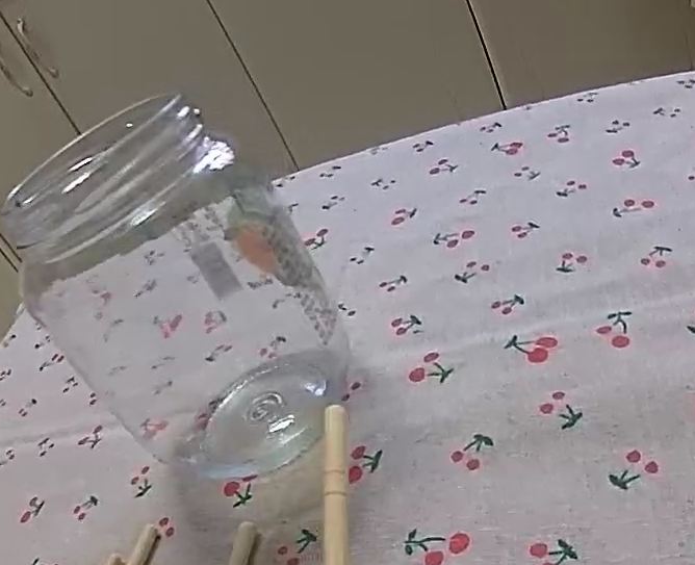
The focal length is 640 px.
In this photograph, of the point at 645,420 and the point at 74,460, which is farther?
the point at 74,460

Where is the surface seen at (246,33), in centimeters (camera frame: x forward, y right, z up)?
(98.9, -15.9, 41.5)

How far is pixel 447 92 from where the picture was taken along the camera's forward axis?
0.990m

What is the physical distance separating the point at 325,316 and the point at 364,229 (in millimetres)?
119

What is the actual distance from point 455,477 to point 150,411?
9.7 cm

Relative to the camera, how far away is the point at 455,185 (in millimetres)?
320

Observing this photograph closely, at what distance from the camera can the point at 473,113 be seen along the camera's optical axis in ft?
3.294

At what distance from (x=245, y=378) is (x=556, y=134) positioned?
21.9cm

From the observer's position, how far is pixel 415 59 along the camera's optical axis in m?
0.968

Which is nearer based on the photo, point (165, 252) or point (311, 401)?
point (165, 252)

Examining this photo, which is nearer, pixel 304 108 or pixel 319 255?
pixel 319 255

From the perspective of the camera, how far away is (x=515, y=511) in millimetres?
161

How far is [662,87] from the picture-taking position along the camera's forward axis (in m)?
0.322

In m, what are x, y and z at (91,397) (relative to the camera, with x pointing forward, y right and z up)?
(0.300, -0.129, -0.053)

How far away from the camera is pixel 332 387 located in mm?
211

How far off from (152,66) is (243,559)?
40.74 inches

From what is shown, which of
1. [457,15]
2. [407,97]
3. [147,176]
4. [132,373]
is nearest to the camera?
[147,176]

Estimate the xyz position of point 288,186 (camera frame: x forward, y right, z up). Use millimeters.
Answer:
(403, -36, 61)

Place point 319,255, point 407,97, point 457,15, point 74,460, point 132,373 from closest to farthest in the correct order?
point 132,373 → point 74,460 → point 319,255 → point 457,15 → point 407,97

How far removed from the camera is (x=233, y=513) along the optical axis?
202 millimetres

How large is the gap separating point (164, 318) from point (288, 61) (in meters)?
0.916

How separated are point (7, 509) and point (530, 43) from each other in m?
0.907

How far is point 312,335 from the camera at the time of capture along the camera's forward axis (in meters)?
0.202
